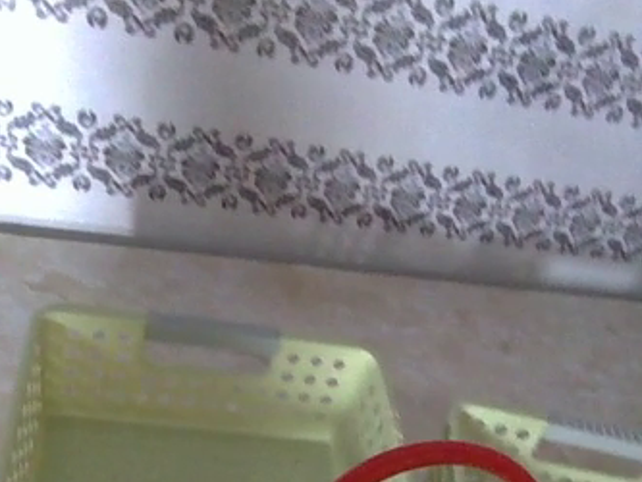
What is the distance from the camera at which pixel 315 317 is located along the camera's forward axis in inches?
24.03

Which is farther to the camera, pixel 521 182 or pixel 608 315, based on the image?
pixel 608 315

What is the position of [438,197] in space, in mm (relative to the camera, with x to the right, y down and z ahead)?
(101, -36, 670)

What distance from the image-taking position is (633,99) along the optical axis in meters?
0.646

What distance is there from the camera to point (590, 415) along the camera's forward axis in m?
0.605

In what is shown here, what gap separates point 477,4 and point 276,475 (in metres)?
0.362

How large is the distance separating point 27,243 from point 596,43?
46.6 centimetres

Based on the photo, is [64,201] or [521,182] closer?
[64,201]

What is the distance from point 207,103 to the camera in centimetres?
57.9

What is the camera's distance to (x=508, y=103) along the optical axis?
627 millimetres

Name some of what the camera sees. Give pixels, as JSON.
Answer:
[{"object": "red cable", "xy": [450, 457]}]

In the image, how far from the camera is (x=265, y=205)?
64.1cm

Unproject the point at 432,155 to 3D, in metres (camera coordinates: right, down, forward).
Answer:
(0.092, -0.069, 0.643)

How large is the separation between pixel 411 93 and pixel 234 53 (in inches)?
5.59

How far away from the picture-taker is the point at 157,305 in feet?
1.871

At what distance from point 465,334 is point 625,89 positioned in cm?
23.5

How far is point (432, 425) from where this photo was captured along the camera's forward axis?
1.795 feet

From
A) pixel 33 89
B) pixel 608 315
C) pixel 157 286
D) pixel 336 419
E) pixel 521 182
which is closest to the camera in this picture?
pixel 336 419
